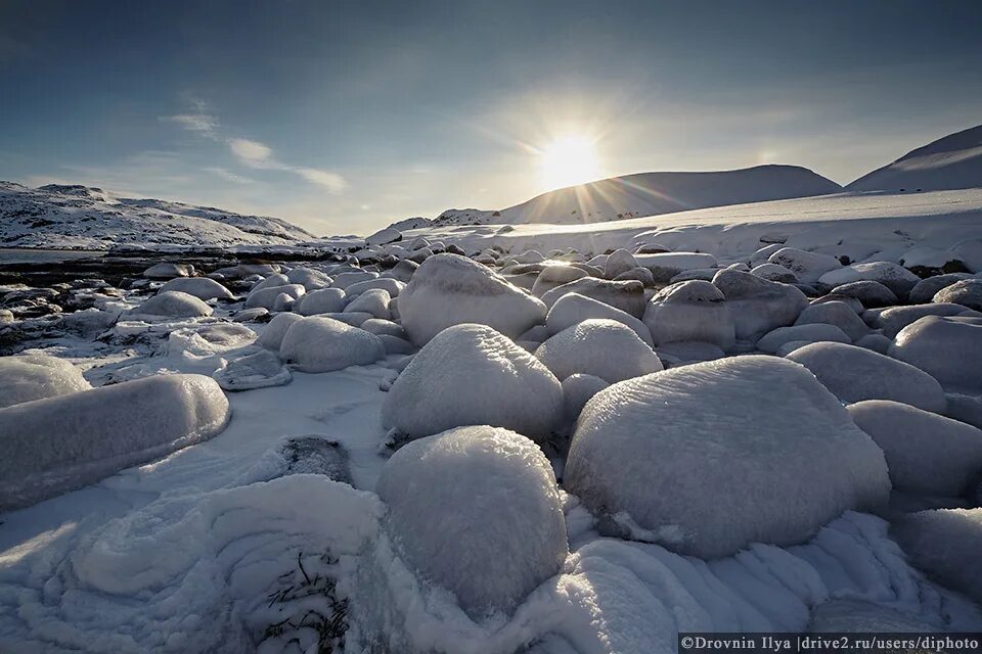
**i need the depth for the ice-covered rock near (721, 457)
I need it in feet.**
4.3

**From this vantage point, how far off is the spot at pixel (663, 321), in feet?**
5.8

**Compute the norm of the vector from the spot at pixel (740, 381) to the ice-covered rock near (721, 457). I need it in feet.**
0.7

